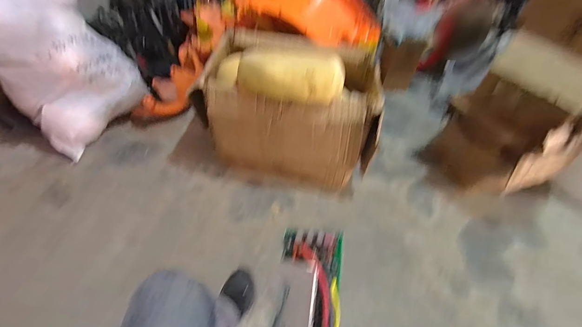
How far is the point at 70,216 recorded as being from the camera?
3.540 ft

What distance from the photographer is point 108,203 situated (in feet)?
3.733

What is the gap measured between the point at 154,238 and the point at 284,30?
40.34 inches

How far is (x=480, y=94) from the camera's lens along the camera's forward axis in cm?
103.4

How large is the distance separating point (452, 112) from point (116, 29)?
187.9 centimetres

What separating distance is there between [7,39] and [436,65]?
85.98 inches

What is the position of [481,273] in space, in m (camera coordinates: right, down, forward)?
(0.653, 0.376, 0.963)

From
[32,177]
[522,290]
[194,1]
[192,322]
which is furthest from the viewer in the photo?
[194,1]

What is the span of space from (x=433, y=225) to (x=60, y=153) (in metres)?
1.654

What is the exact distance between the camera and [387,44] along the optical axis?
1512 millimetres

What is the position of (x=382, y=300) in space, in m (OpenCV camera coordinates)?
(0.294, 0.439, 0.902)

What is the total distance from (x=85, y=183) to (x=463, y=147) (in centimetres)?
158.6

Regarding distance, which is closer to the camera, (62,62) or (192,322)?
(192,322)

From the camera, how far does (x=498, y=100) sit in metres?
1.008

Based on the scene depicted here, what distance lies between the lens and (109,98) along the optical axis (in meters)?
1.325

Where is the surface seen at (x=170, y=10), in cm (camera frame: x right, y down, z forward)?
(-75.3, -95.9, 176.3)

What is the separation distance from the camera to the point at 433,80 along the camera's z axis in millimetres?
1763

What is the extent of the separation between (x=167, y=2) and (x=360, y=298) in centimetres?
193.1

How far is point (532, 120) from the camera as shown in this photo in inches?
35.62

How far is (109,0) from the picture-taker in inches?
66.22

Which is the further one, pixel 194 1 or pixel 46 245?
pixel 194 1

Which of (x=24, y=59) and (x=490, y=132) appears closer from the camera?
(x=490, y=132)

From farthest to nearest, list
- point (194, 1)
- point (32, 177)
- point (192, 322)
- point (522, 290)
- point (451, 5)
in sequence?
1. point (194, 1)
2. point (451, 5)
3. point (32, 177)
4. point (522, 290)
5. point (192, 322)
